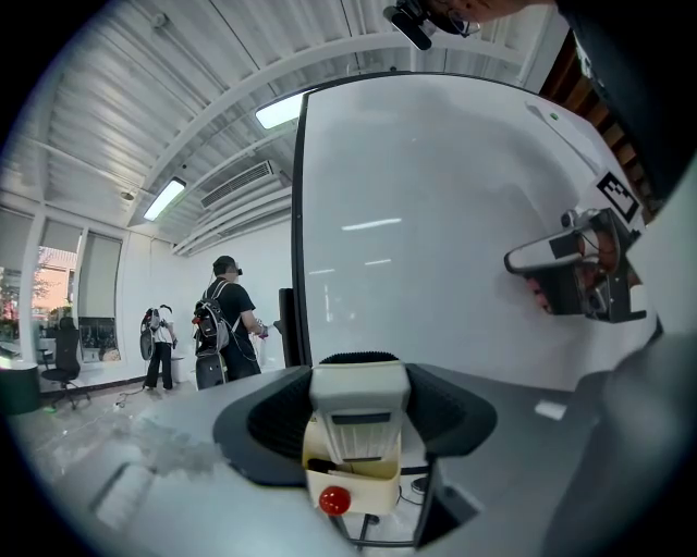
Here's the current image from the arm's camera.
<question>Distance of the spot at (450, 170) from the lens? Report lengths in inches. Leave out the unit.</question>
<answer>8.6</answer>
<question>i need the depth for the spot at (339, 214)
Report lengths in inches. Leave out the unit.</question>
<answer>9.4</answer>
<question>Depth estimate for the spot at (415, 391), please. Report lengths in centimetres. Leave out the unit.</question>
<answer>6.9</answer>
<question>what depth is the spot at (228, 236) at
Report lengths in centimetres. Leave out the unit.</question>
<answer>206.0</answer>
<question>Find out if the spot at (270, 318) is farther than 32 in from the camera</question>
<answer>yes</answer>
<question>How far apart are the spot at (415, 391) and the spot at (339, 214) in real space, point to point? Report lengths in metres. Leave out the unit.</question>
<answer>0.235</answer>
